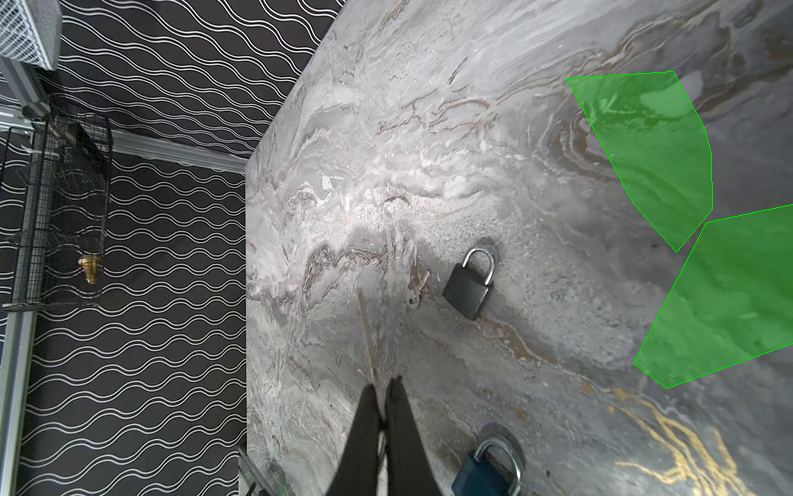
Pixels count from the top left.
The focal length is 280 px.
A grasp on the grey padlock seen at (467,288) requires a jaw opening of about 3.1 cm.
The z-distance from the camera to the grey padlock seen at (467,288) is 20.7 cm.
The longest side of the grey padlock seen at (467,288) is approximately 4.9 cm.
